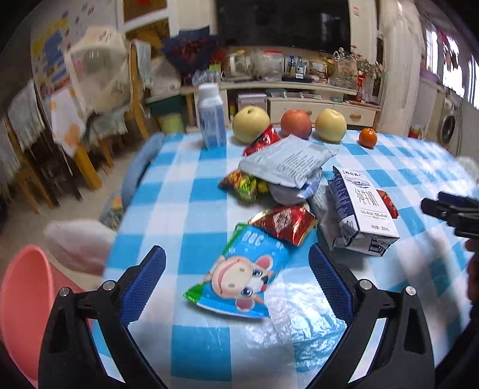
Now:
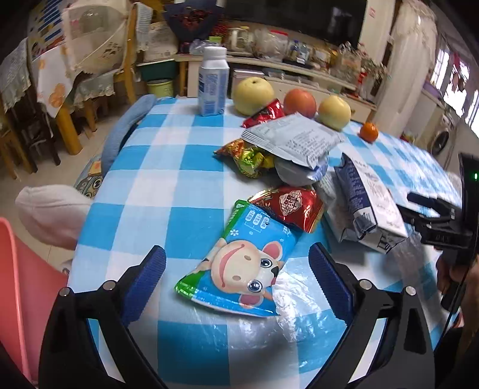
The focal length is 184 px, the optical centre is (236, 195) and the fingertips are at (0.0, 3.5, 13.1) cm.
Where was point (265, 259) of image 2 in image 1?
[257, 270]
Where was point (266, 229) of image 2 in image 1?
[260, 246]
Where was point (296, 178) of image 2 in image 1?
[288, 198]
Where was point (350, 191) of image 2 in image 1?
[337, 202]
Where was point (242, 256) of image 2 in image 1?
[237, 269]
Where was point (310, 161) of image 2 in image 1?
[297, 181]
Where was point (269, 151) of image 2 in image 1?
[261, 178]
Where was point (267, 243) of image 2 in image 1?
[260, 257]
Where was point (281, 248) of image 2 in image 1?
[272, 260]
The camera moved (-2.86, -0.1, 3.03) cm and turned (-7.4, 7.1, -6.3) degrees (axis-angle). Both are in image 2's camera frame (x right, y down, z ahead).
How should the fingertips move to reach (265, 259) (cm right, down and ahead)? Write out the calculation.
Match in image 1: (257, 270)
Lens distortion: small
Without the rotation = (257, 270) rotated by (7.4, -7.1, 6.3) degrees = (227, 244)
Disparity in x = 227 - 265 = -38 px
Pixels from centre = 227 - 236 = -9 px
Depth = (focal length · move right - pixels from centre · move ahead) / disparity = (184 · (-2.86) - (-9) · 3.03) / (-38) = (-526.24 - (-27.27)) / (-38) = -498.97 / (-38) = 13.1 cm
Right of the camera ≈ 2.2 cm
Down from the camera ≈ 4.8 cm
From the fingertips = (right, down, depth) - fingertips = (2.2, 4.8, 13.1) - (0.0, 3.5, 13.1) = (2.2, 1.3, 0.0) cm
Between the fingers? maybe
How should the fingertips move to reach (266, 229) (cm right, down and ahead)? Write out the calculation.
Match in image 1: (260, 246)
Lens distortion: small
Without the rotation = (260, 246) rotated by (7.4, -7.1, 6.3) degrees = (232, 222)
Disparity in x = 232 - 266 = -34 px
Pixels from centre = 232 - 236 = -4 px
Depth = (focal length · move right - pixels from centre · move ahead) / disparity = (184 · (-2.86) - (-4) · 3.03) / (-34) = (-526.24 - (-12.12)) / (-34) = -514.12 / (-34) = 15.1 cm
Right of the camera = (x - centre x) · depth / focal length = (266 - 236) · 15.1 / 184 = 2.5 cm
Down from the camera = (y - centre y) · depth / focal length = (229 - 195) · 15.1 / 184 = 2.8 cm
From the fingertips = (right, down, depth) - fingertips = (2.5, 2.8, 15.1) - (0.0, 3.5, 13.1) = (2.5, -0.7, 2.0) cm
Between the fingers? no
